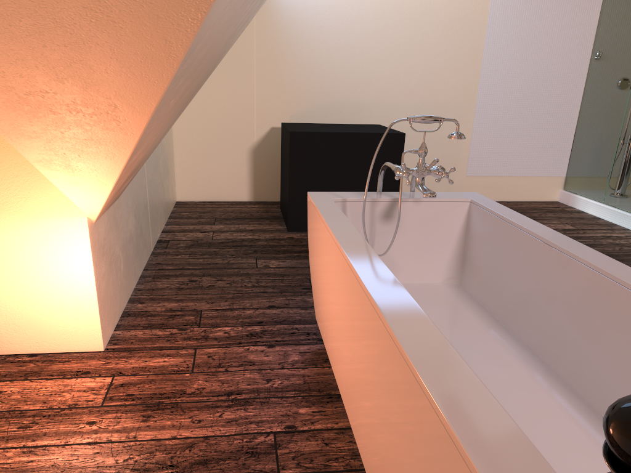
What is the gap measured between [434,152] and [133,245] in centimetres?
330

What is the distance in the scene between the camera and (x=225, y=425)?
1895 millimetres

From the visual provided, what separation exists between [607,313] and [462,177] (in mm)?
4112

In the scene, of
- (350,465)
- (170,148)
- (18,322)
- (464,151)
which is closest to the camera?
(350,465)

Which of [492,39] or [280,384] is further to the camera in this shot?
[492,39]

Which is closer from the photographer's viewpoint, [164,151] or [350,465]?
[350,465]

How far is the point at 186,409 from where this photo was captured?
197 cm

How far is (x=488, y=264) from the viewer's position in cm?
223

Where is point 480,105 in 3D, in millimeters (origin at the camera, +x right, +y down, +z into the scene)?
(1583, -1468, 5224)

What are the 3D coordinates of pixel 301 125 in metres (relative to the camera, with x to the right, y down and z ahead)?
(-0.12, -1.08, 4.46)

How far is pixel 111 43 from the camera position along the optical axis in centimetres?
100

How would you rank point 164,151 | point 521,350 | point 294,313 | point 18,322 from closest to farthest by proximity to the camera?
point 521,350 → point 18,322 → point 294,313 → point 164,151

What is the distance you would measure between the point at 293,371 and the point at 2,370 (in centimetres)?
116

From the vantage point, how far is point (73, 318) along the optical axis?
2276 mm

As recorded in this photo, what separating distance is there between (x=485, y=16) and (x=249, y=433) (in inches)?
179

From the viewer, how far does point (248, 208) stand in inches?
195

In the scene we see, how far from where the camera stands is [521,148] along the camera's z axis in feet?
17.8

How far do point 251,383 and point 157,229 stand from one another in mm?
2114

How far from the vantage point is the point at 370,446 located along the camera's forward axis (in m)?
1.42

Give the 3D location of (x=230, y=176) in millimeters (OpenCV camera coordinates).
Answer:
(-803, -771, 5139)

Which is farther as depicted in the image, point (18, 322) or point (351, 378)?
point (18, 322)

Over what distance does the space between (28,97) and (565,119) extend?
17.4ft

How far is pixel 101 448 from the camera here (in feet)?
5.77
